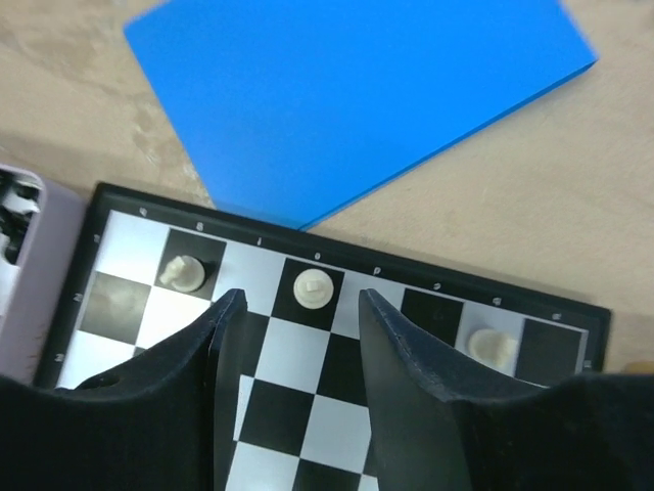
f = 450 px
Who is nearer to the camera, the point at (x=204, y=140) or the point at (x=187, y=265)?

The point at (x=187, y=265).

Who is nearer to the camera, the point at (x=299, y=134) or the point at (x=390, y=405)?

The point at (x=390, y=405).

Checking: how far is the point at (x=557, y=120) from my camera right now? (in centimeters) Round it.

26 centimeters.

